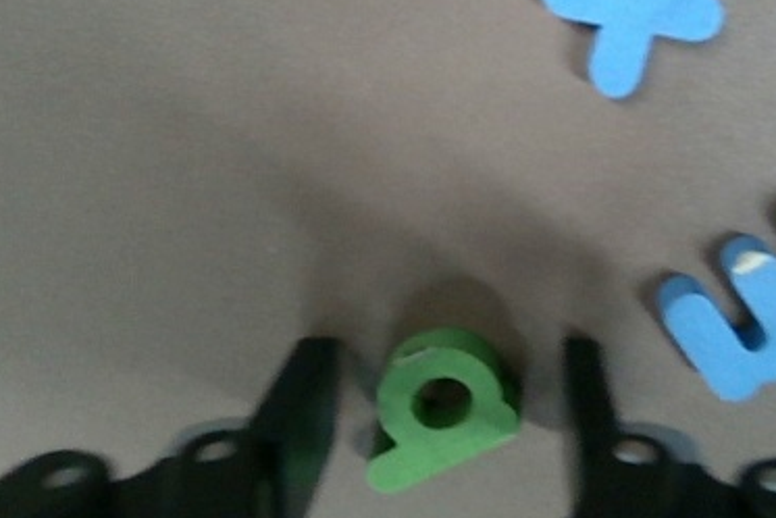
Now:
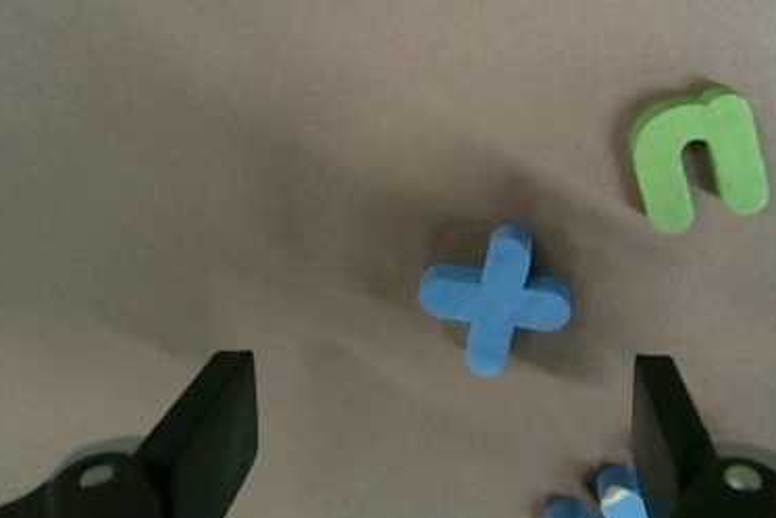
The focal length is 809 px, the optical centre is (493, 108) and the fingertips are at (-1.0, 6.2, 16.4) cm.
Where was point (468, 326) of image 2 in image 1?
[598, 31]
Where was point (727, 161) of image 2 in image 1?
out of view
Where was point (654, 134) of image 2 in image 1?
out of view
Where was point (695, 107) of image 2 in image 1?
out of view
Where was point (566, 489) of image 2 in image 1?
[683, 266]
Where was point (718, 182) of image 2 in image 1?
out of view
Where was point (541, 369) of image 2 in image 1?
[684, 92]
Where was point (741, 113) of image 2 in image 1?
out of view
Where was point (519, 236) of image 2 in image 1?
out of view
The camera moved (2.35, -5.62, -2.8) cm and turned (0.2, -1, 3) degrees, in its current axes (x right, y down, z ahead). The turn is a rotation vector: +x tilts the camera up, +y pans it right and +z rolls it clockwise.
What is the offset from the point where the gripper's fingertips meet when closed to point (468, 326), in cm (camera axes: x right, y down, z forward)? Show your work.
In image 1: (598, 31)
Lens distortion: small
Corrected for the turn = (598, 31) rotated by (-0.2, 1, -3) degrees = (608, 28)
Disparity in y = 28 - 326 = -298 px
Pixels from centre = 28 - 108 = -80 px
Depth = (focal length * move down - pixels from centre * move ahead) / disparity = (809 * (-5.62) - (-80) * (-2.8)) / (-298) = (-4546.58 - 224) / (-298) = -4770.58 / (-298) = 16.0 cm
Right of the camera = (x - centre x) * depth / focal length = (468 - 493) * 16.0 / 809 = -0.5 cm
Down from the camera = (y - centre y) * depth / focal length = (326 - 108) * 16.0 / 809 = 4.3 cm
From the fingertips = (right, down, depth) - fingertips = (-0.5, 4.3, 16.0) - (-1.0, 6.2, 16.4) = (0.5, -1.9, -0.4) cm
Is that point where the fingertips would close? no
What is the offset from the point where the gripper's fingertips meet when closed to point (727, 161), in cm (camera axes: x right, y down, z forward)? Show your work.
In image 1: out of view, so can't triangulate
Depth ~ 15.1 cm
Right of the camera = (x - centre x) * depth / focal length = (727 - 493) * 15.1 / 809 = 4.4 cm
Down from the camera = (y - centre y) * depth / focal length = (161 - 108) * 15.1 / 809 = 1.0 cm
From the fingertips = (right, down, depth) - fingertips = (4.4, 1.0, 15.1) - (-1.0, 6.2, 16.4) = (5.4, -5.2, -1.3) cm
Is that point where the fingertips would close? no
